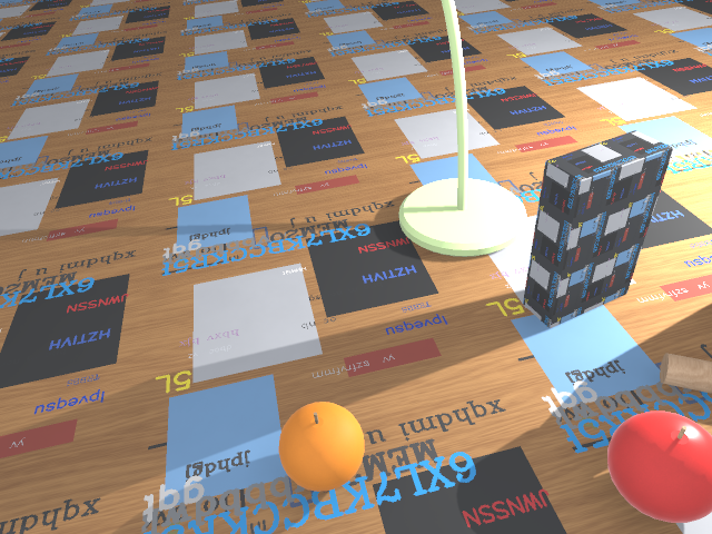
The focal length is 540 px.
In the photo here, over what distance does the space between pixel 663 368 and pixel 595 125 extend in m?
0.477

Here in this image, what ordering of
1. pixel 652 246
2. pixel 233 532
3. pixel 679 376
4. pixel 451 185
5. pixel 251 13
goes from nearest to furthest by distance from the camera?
1. pixel 233 532
2. pixel 679 376
3. pixel 652 246
4. pixel 451 185
5. pixel 251 13

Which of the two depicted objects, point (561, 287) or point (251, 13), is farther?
point (251, 13)

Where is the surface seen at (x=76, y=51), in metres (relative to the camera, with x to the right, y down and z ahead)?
(-0.667, -0.513, 1.300)

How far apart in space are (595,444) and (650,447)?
0.239 feet

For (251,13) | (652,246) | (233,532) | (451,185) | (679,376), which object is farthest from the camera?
(251,13)

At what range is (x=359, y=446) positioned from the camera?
38.1cm

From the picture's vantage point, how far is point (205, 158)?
81.9 centimetres

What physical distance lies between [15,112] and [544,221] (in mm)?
1011

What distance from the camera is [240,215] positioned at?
0.691m

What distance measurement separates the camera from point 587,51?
40.94 inches

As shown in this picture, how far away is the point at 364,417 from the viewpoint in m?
0.443

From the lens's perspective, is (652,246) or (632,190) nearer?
(632,190)

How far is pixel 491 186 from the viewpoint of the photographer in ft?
2.180

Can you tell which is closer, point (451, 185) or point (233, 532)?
point (233, 532)

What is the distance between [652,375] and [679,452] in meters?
0.133

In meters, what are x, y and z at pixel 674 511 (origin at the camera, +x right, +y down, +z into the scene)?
(0.194, 0.148, 0.331)

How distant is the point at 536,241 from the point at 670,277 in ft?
0.564

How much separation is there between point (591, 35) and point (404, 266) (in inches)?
32.47

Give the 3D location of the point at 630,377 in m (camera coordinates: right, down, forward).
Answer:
(0.228, 0.092, 0.453)

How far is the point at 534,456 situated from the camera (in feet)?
1.330

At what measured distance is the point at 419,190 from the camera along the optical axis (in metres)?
0.669

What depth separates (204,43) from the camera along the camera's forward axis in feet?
4.163
